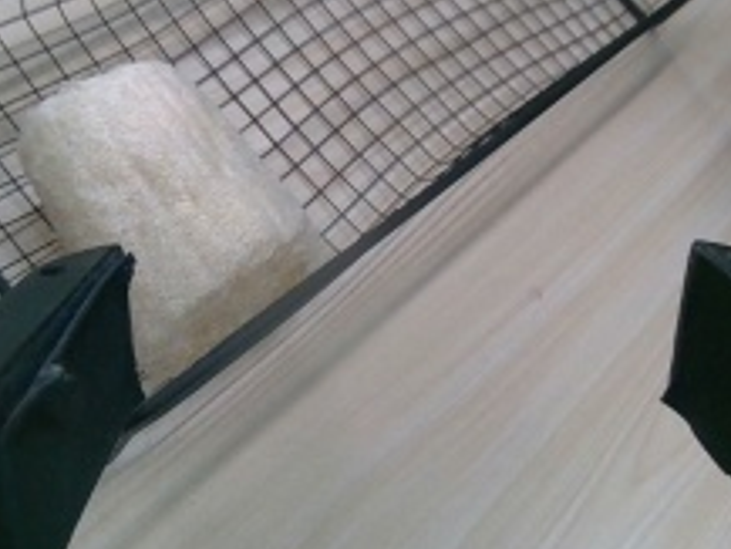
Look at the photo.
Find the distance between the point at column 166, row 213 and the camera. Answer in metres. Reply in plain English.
Its depth is about 0.189 metres.

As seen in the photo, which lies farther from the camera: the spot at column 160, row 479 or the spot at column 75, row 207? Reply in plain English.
I think the spot at column 160, row 479.

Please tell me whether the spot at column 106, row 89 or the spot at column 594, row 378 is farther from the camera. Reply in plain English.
The spot at column 594, row 378 is more distant.

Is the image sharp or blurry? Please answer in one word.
Blurry

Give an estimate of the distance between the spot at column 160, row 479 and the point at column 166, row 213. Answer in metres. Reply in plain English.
roughly 0.087 metres

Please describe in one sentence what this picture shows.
A pale, rough-textured, block-like object rests in a dark wire mesh container beside a light wood-grain surface, with dark gripper fingers visible at the left and right edges.

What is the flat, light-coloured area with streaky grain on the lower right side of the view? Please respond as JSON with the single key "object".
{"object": "wood-grain surface"}

